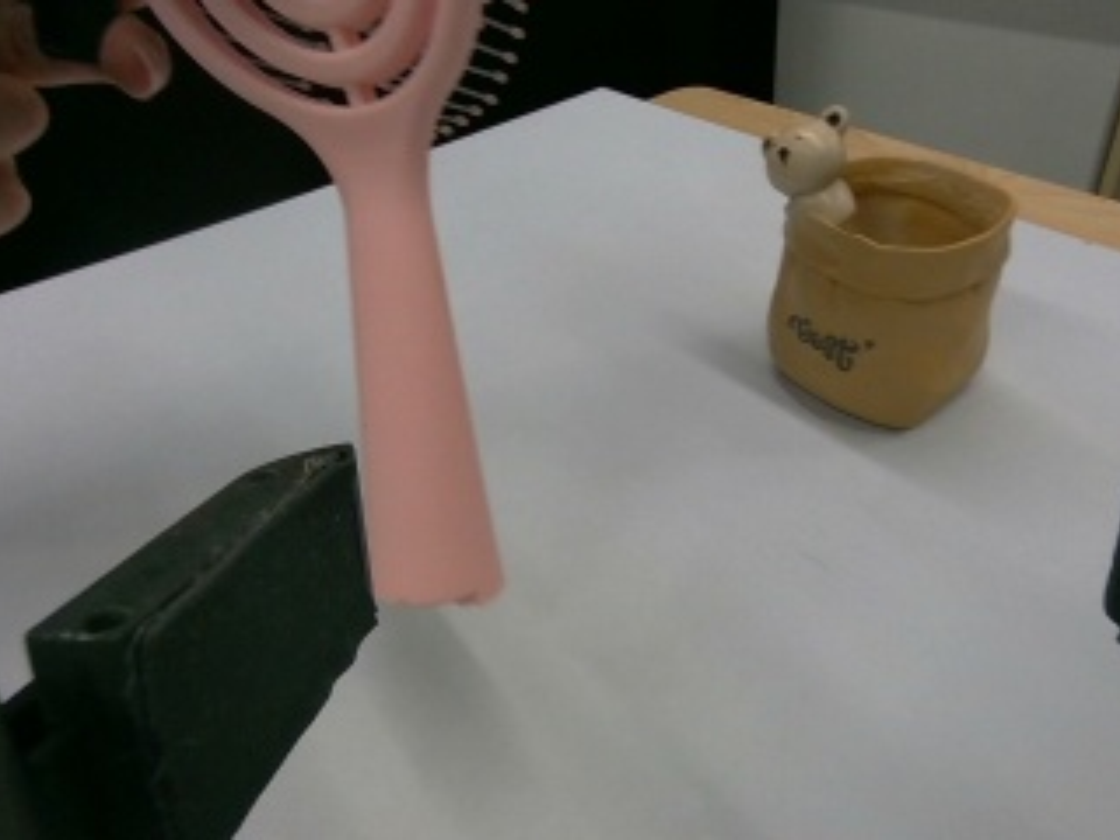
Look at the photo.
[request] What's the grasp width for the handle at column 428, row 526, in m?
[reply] 0.021 m
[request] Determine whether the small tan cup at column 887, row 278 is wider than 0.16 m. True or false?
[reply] False
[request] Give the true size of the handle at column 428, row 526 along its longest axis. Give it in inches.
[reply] 3.6 in
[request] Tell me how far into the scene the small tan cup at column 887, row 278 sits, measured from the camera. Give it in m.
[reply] 0.247 m
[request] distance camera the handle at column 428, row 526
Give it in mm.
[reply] 164 mm
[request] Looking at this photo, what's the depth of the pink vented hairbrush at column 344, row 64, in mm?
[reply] 147 mm
